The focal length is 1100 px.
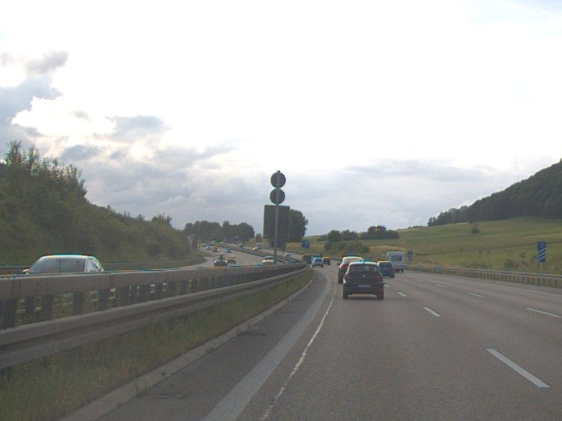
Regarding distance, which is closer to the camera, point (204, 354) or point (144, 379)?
point (144, 379)

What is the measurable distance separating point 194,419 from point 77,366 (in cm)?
300

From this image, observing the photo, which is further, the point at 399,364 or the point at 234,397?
the point at 399,364

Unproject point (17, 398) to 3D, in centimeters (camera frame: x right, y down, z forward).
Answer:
(-224, 153, 960)

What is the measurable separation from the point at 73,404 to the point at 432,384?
17.1 feet

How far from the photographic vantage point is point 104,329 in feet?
43.3

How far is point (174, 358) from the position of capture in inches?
617

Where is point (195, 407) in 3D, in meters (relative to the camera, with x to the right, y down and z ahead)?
(-0.90, 1.98, 11.64)

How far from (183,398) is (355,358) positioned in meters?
5.56

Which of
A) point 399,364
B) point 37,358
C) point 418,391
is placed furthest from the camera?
point 399,364

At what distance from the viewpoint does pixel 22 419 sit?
29.7ft

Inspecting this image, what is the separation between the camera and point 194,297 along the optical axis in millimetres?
20071

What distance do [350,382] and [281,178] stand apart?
4076 centimetres

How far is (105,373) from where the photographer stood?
13.1 meters

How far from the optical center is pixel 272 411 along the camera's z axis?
11.3 meters

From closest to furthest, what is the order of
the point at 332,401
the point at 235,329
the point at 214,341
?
the point at 332,401
the point at 214,341
the point at 235,329

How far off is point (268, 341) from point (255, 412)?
9.92 meters

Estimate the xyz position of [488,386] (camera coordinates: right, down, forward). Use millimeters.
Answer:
(2604, 2111, 13544)

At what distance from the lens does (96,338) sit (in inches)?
494

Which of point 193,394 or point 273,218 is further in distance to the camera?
point 273,218

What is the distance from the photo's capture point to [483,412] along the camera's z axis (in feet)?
36.9

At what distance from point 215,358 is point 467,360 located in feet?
13.1

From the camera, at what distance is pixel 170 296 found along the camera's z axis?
66.6 ft
